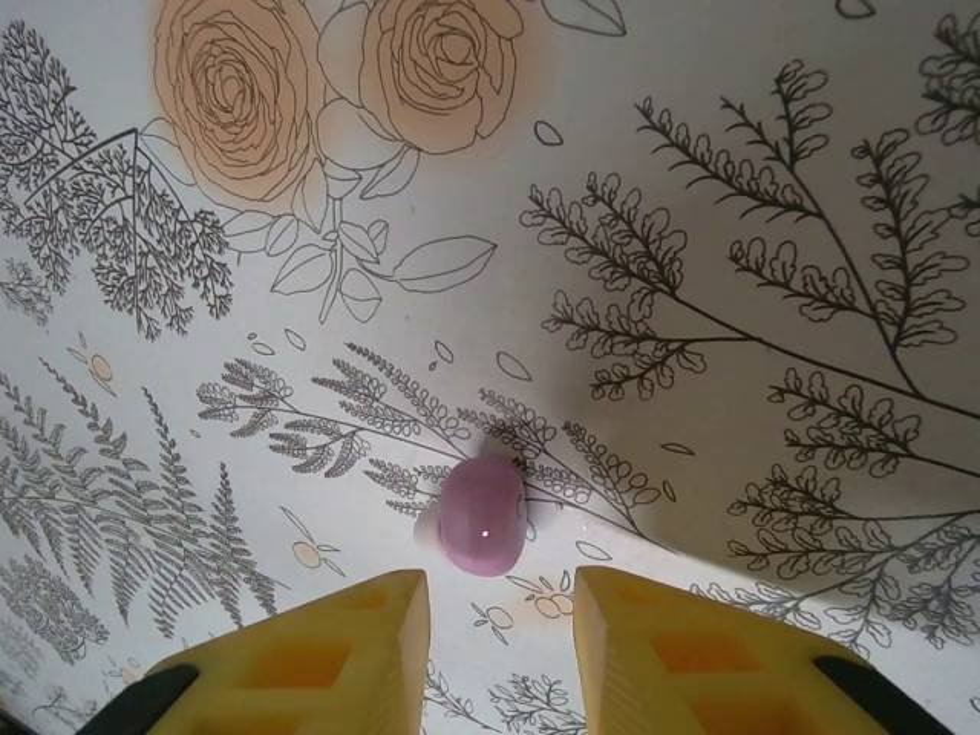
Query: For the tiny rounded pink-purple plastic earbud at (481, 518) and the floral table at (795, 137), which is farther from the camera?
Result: The tiny rounded pink-purple plastic earbud
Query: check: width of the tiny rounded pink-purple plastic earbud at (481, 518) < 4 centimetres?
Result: Yes
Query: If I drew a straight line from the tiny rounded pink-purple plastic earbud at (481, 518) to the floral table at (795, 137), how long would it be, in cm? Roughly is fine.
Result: 7 centimetres
